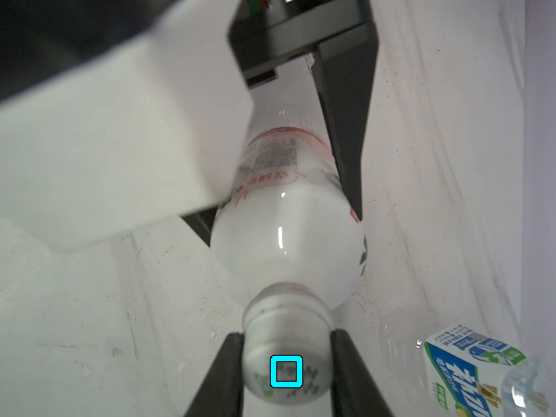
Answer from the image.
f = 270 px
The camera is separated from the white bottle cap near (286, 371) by 7.9 cm.
